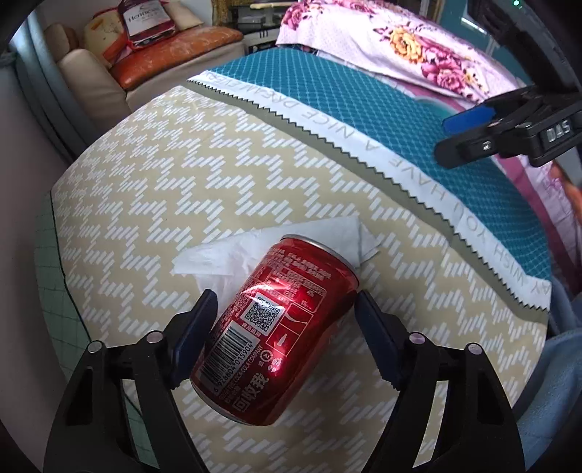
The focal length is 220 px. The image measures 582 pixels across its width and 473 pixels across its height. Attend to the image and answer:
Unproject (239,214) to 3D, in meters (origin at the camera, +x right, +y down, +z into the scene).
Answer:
(-0.036, -0.018, 0.177)

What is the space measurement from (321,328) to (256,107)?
0.250m

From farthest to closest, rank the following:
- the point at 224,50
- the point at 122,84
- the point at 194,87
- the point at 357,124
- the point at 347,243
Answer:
1. the point at 224,50
2. the point at 122,84
3. the point at 194,87
4. the point at 357,124
5. the point at 347,243

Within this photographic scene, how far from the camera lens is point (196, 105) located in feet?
0.817

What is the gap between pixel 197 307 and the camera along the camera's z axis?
0.093 meters

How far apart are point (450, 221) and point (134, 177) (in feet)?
1.075

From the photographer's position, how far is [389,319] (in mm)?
84

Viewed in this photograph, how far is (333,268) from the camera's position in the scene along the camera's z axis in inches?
4.02

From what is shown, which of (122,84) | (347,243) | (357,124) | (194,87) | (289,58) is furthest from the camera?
(122,84)

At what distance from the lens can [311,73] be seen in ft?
0.946

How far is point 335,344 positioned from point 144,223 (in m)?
0.185

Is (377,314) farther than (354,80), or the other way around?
(354,80)

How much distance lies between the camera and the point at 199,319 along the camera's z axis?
0.089 meters

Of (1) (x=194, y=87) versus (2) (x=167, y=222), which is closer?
(2) (x=167, y=222)

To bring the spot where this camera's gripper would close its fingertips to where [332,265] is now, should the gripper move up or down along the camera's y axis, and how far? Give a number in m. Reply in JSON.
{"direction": "up", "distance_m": 0.021}

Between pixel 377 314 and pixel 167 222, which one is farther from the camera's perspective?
pixel 167 222

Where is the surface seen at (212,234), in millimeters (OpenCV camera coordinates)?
(-56, -2, 169)

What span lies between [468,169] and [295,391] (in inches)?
12.22

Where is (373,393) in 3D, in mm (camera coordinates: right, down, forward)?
(62, 108, 118)

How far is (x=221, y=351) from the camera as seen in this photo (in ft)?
0.284

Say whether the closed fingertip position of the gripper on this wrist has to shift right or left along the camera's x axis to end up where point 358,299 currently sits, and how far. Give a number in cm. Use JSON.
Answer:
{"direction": "right", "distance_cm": 3.8}

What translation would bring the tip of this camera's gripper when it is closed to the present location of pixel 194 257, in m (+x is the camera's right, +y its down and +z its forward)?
(-0.063, -0.021, 0.017)

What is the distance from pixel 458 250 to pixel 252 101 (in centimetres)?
28.6

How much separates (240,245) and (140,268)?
0.091 m

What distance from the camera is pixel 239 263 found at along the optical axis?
147 millimetres

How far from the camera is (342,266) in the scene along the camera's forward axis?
0.104 m

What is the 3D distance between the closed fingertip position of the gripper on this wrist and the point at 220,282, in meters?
0.044
